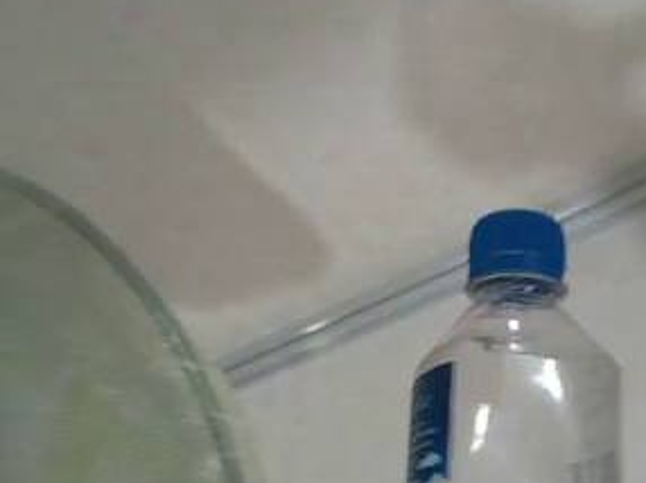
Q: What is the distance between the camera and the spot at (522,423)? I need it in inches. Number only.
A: 9.0
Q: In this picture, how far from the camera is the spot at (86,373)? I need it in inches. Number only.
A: 18.5
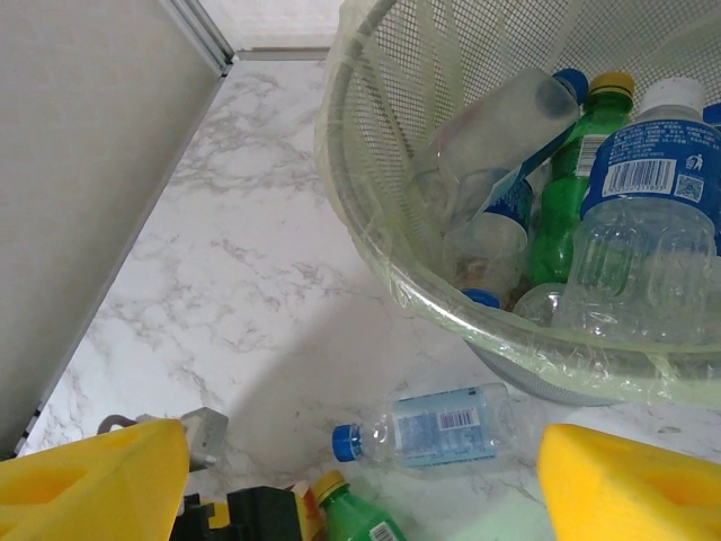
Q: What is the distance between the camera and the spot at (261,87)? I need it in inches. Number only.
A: 27.8
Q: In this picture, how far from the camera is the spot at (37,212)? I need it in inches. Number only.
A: 23.7
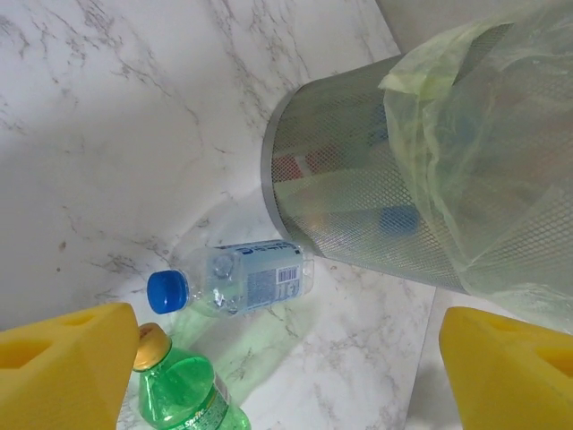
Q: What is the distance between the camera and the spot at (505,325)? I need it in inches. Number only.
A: 3.2
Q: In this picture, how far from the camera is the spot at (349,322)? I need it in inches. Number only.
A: 20.8
